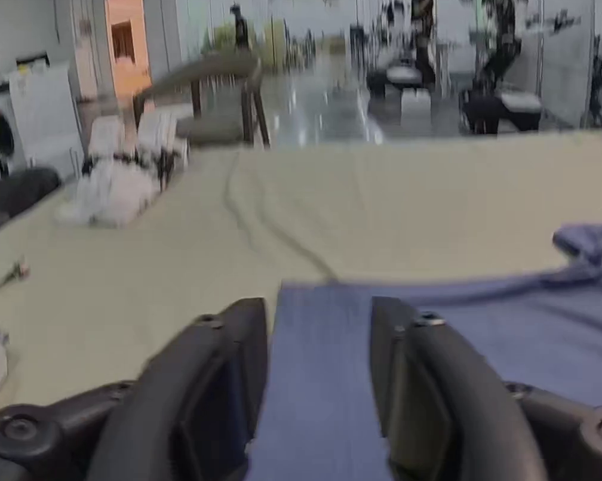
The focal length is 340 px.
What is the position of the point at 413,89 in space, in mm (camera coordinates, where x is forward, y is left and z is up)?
(3578, -1353, 1755)

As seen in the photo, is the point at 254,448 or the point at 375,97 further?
the point at 375,97

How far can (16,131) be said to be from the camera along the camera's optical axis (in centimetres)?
167.7

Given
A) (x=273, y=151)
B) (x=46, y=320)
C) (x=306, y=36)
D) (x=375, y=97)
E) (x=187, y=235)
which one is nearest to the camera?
(x=46, y=320)

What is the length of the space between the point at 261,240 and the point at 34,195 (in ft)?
3.027

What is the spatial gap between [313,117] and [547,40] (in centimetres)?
269.2

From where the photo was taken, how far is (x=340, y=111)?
3574 millimetres

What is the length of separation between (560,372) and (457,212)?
1.272ft

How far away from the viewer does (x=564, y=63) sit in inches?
86.18

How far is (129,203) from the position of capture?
0.694 metres

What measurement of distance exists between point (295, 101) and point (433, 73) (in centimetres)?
189.3

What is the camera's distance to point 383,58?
12.088 ft

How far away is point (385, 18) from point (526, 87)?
1.947m

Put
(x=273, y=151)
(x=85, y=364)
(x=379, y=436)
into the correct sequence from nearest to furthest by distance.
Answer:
(x=379, y=436) → (x=85, y=364) → (x=273, y=151)

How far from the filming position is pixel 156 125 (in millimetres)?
863

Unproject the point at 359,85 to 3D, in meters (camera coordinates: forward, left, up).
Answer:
(4.757, -0.913, 2.370)

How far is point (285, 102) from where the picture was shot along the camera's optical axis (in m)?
4.327

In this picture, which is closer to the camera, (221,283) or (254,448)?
(254,448)

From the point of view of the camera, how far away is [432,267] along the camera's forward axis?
1.644 feet

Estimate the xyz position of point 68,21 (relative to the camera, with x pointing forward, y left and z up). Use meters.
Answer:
(5.013, 5.130, 4.259)

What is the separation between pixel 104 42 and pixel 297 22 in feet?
14.557

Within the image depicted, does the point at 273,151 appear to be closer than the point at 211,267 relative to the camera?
No

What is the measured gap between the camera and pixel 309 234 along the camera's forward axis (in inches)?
24.14
